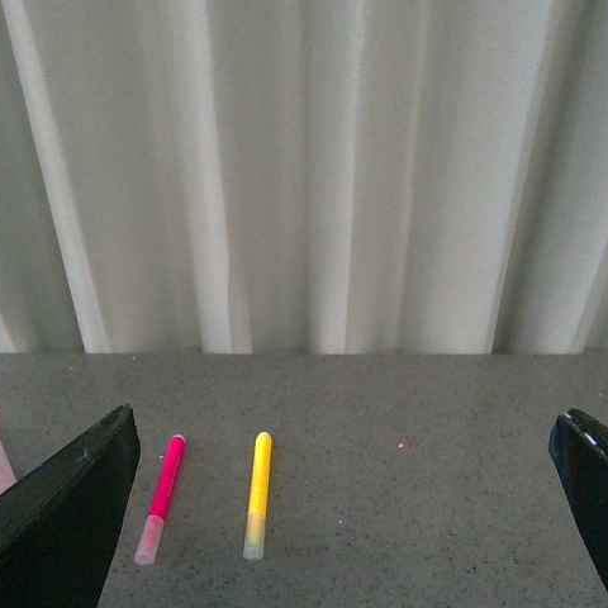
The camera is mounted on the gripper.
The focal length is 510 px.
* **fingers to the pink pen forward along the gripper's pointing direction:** 0.205 m
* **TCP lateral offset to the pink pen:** left: 0.124 m
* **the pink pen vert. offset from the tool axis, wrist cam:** down: 0.290 m
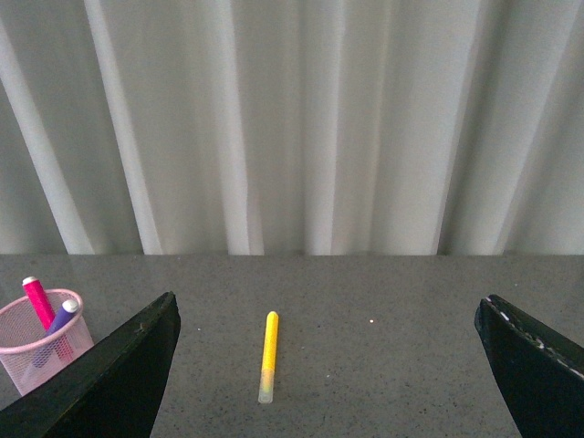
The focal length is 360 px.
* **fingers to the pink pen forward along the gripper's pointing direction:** 0.229 m
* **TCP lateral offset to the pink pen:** left: 0.292 m
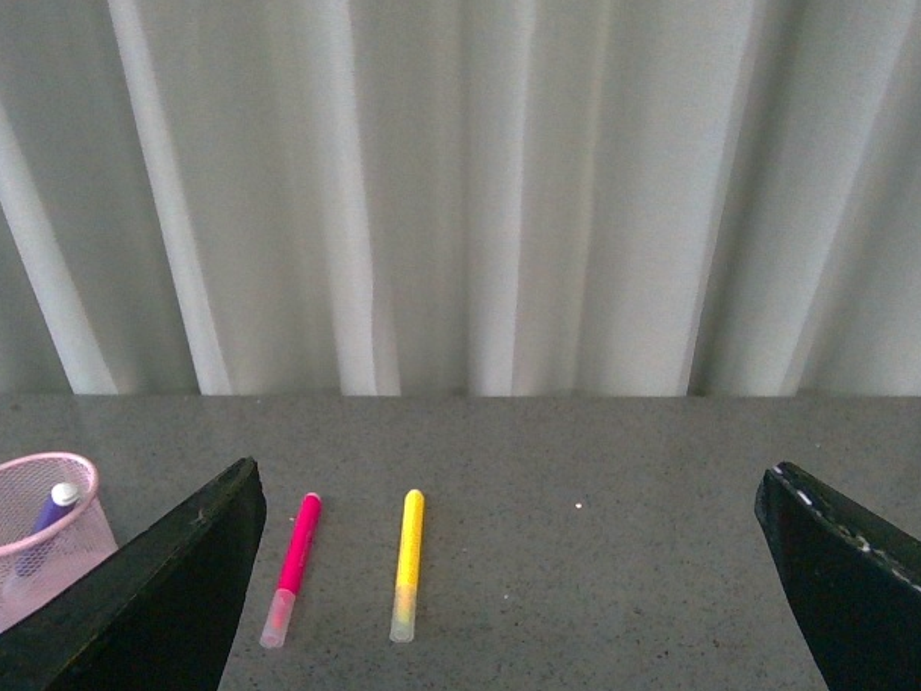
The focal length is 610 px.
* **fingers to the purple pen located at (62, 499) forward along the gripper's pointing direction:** 0.214 m
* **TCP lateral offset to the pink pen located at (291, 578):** left: 0.123 m
